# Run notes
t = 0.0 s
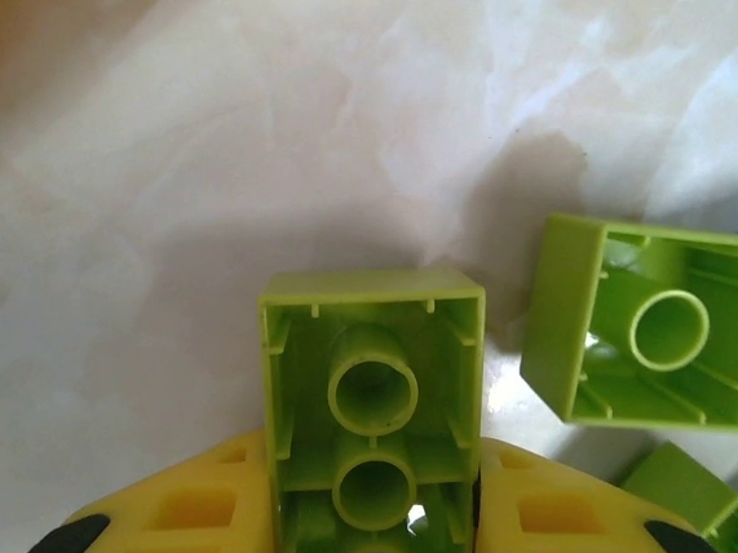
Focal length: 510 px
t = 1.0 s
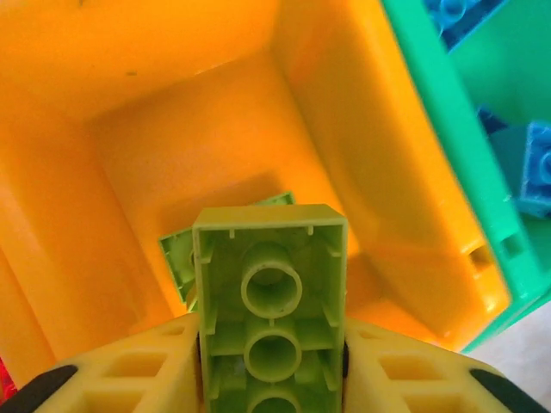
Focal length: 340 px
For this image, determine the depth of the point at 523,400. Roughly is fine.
2 inches
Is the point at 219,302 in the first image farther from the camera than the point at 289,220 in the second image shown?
Yes
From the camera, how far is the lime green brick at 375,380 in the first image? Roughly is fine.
3 inches
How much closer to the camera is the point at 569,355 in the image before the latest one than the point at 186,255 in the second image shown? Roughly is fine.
3 inches
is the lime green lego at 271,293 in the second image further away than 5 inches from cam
No
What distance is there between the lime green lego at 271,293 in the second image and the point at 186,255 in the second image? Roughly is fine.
3 inches
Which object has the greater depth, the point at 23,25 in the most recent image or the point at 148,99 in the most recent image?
The point at 148,99 in the most recent image
